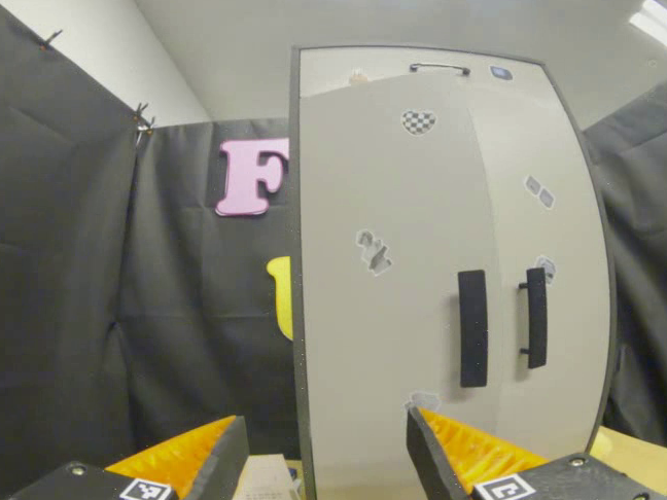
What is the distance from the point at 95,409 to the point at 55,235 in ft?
1.97

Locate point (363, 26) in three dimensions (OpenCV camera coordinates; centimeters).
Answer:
(25.1, -189.6, 191.5)

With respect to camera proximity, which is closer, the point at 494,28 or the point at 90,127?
the point at 90,127

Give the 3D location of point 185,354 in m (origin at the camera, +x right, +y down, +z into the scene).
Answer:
(-0.480, 0.389, 0.949)

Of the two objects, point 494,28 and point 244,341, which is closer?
point 244,341

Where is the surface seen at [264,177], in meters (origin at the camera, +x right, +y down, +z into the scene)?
(-0.256, -0.306, 1.172)

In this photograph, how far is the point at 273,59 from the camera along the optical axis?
228.3 cm

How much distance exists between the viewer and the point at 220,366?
3.153 feet

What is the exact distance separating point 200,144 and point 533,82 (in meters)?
1.18

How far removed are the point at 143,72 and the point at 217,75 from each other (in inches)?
34.70

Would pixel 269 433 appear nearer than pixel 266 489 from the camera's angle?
No

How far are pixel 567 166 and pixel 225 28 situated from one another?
2.53 metres

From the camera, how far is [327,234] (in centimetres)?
46.0

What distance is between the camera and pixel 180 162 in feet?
3.79

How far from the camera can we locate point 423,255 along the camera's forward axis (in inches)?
16.52

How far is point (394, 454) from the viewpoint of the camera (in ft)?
1.24

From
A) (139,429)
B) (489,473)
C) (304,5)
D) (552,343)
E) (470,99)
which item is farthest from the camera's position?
(304,5)

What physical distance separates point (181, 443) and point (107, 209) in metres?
1.15

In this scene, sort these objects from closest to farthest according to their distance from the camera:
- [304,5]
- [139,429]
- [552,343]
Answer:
[552,343] → [139,429] → [304,5]

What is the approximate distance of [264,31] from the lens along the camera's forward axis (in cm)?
194.5

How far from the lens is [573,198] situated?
1.538ft

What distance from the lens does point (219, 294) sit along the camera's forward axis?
1.03m

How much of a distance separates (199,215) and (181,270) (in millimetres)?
233
